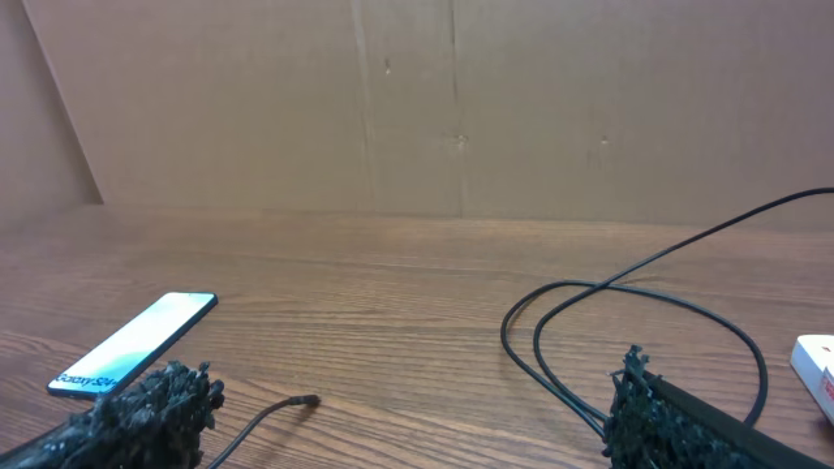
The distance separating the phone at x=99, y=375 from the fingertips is 0.429 m.
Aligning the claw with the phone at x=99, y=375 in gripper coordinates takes 0.295 m left and 0.213 m down.
